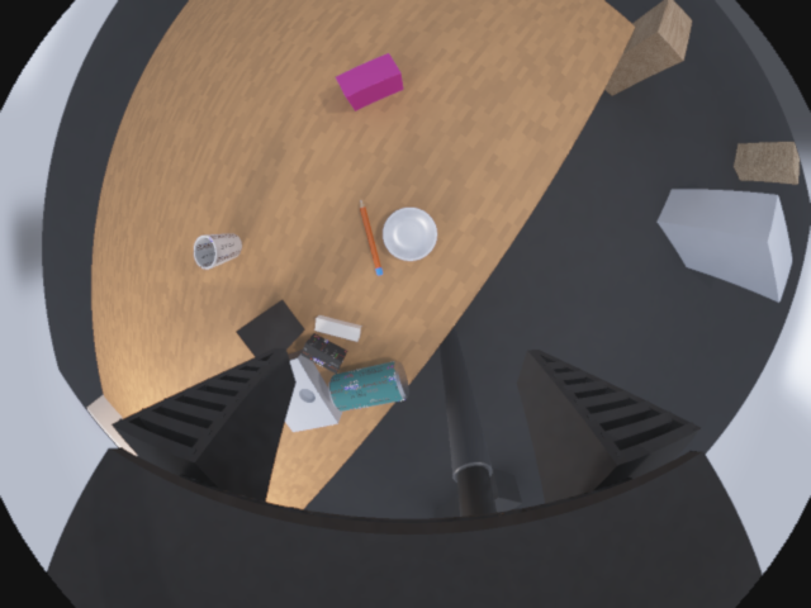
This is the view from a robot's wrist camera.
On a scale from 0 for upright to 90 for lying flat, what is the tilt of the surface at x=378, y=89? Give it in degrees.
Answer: 1°
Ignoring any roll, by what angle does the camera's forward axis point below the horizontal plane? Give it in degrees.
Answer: 72°
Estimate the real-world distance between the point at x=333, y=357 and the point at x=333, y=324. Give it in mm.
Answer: 53 mm
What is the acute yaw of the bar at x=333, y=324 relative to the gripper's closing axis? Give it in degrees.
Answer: 13°
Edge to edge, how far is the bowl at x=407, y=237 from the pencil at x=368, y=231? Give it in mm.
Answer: 21 mm
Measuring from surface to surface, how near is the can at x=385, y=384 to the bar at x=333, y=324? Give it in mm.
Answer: 46 mm
